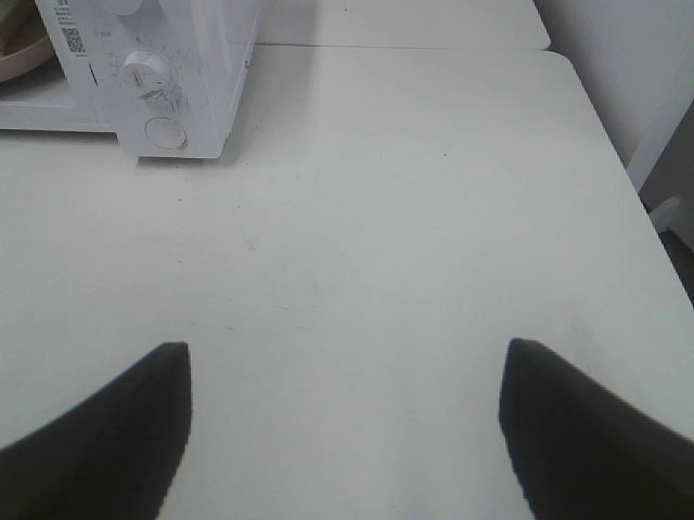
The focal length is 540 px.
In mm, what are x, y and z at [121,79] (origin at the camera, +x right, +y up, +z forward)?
(-181, 129, 440)

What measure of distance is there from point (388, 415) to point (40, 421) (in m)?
0.24

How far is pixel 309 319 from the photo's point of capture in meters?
0.42

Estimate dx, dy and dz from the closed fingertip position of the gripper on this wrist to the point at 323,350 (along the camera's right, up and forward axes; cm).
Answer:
(-1.8, -5.2, 28.7)

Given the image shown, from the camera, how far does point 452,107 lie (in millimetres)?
614

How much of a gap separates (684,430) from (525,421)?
34.2 cm

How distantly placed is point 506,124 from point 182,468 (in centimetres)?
46.2

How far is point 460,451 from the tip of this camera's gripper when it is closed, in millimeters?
273

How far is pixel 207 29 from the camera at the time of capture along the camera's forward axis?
18.03 inches

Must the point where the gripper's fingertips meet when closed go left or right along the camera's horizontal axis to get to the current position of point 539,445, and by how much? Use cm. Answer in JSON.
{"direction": "right", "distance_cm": 3.6}

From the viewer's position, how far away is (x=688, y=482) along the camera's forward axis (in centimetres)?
6.8

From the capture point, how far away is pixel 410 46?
70.1 cm

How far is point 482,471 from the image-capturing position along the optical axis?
1.152 feet

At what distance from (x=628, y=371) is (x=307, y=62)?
0.49 metres

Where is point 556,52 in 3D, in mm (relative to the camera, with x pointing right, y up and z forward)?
(294, 262, 766)

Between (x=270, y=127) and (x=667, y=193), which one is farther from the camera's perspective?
(x=667, y=193)

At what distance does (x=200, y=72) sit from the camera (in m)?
0.45

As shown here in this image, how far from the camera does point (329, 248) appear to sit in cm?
47.2

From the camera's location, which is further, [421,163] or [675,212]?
[675,212]

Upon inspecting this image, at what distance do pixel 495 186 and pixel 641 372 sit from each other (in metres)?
0.21

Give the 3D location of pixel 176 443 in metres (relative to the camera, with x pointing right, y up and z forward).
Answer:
(-0.034, -0.041, 0.109)

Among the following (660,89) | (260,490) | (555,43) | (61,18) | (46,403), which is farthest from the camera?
(555,43)

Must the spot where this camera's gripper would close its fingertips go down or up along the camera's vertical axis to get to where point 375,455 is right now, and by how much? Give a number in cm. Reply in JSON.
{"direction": "down", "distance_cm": 11.0}

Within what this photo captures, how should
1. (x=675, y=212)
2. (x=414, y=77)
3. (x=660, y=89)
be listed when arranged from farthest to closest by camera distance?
(x=675, y=212) > (x=414, y=77) > (x=660, y=89)

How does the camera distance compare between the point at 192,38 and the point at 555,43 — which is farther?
the point at 555,43

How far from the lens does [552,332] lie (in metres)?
0.42

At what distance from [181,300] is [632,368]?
1.139 feet
